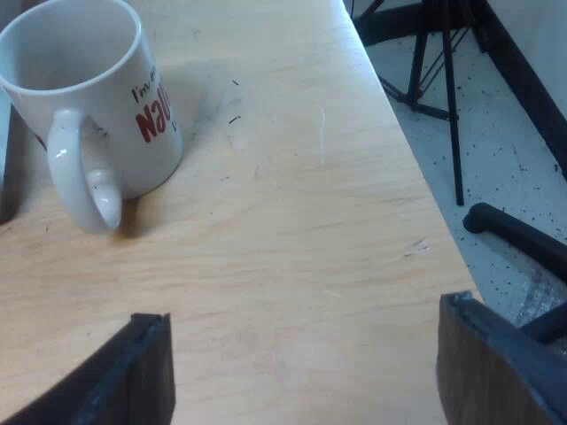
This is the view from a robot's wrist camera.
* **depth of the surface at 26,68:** 312 mm.
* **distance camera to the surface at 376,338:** 287 mm.
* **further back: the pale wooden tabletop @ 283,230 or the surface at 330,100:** The surface at 330,100.
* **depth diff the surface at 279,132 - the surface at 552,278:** -831 mm.
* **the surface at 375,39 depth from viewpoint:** 1670 mm.
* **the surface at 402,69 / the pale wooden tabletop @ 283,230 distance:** 1396 mm.
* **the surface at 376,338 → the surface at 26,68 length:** 248 mm.
